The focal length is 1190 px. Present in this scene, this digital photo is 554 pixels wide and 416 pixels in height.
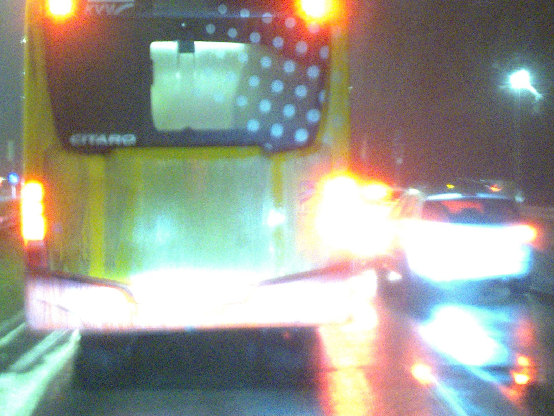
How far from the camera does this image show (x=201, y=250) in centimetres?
875

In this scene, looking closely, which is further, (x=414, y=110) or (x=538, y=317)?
(x=414, y=110)

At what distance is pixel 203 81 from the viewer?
8.73 meters

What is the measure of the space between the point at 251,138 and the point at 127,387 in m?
2.10

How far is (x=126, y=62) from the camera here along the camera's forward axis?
8.73m

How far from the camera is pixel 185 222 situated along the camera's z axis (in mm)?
8760

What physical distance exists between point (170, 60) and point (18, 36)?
1111mm

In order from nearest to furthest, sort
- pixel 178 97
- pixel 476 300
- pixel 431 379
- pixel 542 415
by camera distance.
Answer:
1. pixel 542 415
2. pixel 178 97
3. pixel 431 379
4. pixel 476 300

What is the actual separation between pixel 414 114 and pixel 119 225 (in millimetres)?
43836

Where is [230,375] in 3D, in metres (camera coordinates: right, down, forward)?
(-0.37, 1.32, 9.41)

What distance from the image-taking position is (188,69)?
8.75m

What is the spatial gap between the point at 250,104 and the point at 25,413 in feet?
8.95

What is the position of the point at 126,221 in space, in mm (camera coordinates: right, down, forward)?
(-1110, 100, 8732)

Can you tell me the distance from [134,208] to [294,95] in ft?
4.76

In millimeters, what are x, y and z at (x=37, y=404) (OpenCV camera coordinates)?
(-1681, 1371, 8321)

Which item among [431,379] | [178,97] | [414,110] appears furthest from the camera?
[414,110]

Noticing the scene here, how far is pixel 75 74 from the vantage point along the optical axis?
28.5 ft

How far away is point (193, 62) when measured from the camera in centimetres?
872

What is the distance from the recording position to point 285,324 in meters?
8.80

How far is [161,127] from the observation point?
8749 millimetres

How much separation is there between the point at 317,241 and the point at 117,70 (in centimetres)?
194

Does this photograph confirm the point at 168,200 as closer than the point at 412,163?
Yes
